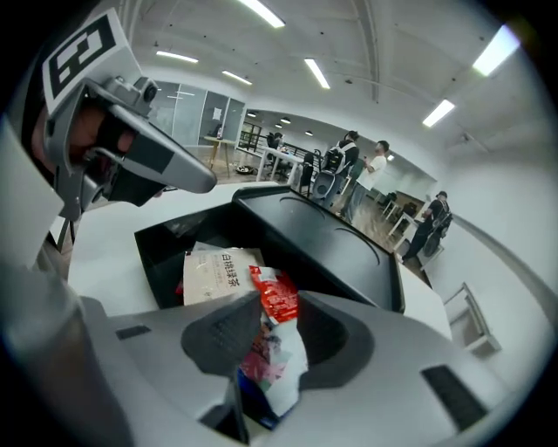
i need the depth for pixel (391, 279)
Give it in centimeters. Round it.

around 13 cm

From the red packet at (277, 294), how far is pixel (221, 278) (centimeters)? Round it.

around 6 cm

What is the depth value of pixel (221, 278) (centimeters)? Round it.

around 12 cm

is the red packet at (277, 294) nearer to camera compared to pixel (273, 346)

no

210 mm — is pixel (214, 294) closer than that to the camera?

yes

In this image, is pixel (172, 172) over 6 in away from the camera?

no

